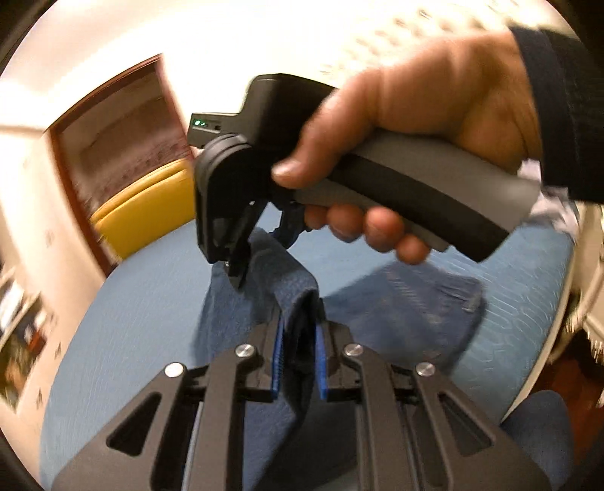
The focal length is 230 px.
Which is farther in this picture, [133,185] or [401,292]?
[133,185]

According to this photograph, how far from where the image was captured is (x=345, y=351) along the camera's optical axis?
78 millimetres

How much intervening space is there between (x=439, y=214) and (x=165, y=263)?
3.629 feet

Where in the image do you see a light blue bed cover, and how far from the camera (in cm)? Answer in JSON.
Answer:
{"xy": [144, 310], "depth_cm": 63.5}

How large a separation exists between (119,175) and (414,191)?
4.161 m

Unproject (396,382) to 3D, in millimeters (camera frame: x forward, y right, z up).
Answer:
(63, 31, -43)

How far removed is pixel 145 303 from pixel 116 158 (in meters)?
3.545

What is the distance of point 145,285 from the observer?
0.811m

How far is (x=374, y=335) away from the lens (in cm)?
29.4

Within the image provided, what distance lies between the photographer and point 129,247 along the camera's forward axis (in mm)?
1400

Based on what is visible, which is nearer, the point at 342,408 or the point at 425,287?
the point at 342,408

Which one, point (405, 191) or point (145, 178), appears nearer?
point (405, 191)

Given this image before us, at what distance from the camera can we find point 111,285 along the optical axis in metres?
1.003

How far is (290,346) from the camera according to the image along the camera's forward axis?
10.7cm

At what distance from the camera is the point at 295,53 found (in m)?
1.546

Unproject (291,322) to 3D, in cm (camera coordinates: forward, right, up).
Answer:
(10.6, -0.5, -3.4)

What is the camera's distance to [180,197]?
1.450 meters

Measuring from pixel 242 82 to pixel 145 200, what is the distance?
1503 mm

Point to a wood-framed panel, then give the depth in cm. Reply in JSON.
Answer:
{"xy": [125, 125], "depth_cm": 249.3}

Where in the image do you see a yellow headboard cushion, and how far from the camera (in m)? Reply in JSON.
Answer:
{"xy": [147, 212], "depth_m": 1.361}
